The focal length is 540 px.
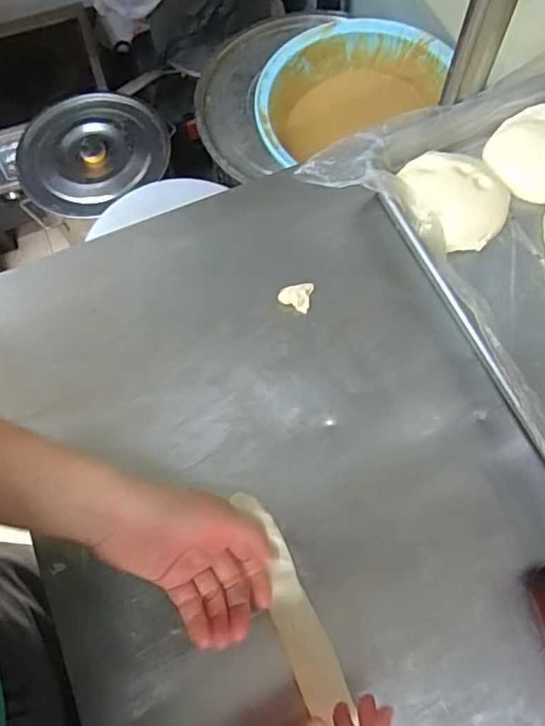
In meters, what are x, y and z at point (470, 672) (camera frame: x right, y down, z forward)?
(0.148, 0.232, 0.397)

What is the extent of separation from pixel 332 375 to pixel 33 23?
5.191 feet

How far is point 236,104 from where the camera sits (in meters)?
1.107

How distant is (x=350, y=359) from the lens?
19.16 inches

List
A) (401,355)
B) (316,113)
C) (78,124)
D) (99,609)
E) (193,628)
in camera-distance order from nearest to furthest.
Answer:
(193,628) → (99,609) → (401,355) → (316,113) → (78,124)

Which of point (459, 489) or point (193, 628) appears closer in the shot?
point (193, 628)

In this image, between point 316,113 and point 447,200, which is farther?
point 316,113

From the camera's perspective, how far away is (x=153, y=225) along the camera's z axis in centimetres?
55.4

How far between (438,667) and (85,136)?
3.912 ft

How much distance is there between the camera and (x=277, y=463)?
45.8 centimetres

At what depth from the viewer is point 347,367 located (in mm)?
483

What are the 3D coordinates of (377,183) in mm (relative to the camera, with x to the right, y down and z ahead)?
(92, -157, 478)

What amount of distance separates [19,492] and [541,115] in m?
0.574

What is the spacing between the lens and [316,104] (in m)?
1.061

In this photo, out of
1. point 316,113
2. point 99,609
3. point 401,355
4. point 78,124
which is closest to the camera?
point 99,609

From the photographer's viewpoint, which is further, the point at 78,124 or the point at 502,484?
the point at 78,124

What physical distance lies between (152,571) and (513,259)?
0.423m

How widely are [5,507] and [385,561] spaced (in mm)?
283

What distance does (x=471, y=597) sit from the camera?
1.371ft

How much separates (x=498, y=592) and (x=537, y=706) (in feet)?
0.264

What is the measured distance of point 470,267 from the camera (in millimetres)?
507

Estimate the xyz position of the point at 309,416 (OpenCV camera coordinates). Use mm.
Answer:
(32, 47, 469)

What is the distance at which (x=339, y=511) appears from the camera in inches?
17.55
